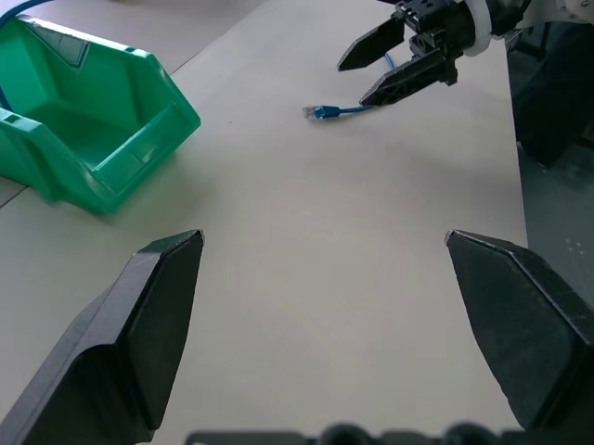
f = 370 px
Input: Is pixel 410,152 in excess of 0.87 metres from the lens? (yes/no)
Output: no
